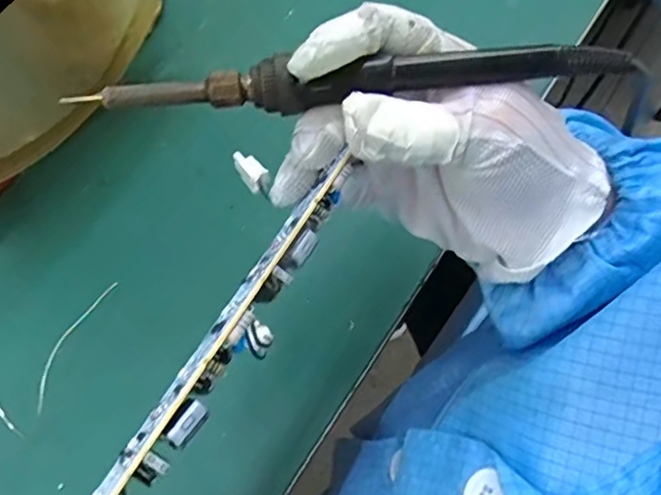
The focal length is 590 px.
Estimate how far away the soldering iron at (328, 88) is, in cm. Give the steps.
Opposite edges: (98, 92), (634, 70)
True span across the line of sight ≈ 20.0 cm
Apparent span = √((634 - 98)² + (92 - 70)²) = 536 px
Distance = focal length × true span / apparent span = 590 × 20.0 / 536 = 22.0 cm
